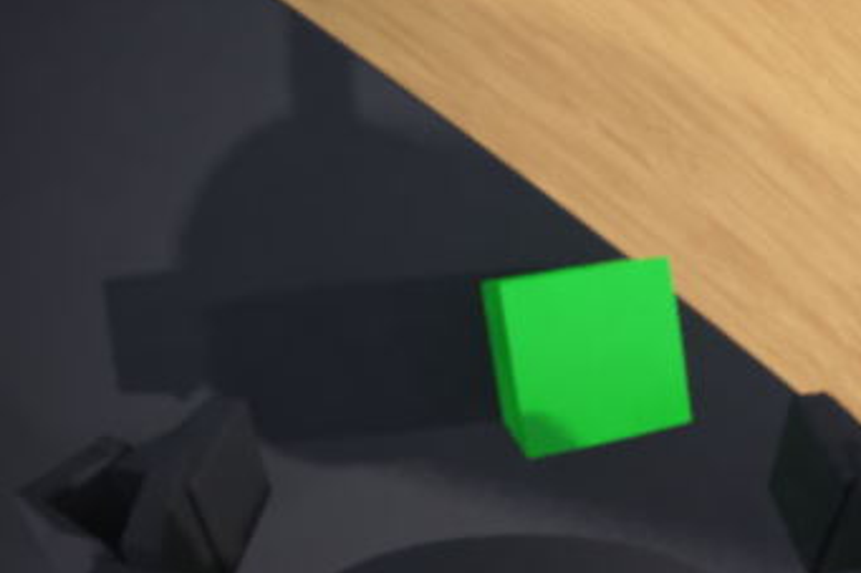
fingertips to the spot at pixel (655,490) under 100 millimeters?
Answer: yep
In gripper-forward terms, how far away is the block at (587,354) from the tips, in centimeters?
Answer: about 2.1 centimeters
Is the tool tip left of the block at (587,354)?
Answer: yep
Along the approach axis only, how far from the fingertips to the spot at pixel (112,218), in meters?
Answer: about 0.052 meters
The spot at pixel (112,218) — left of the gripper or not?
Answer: yep
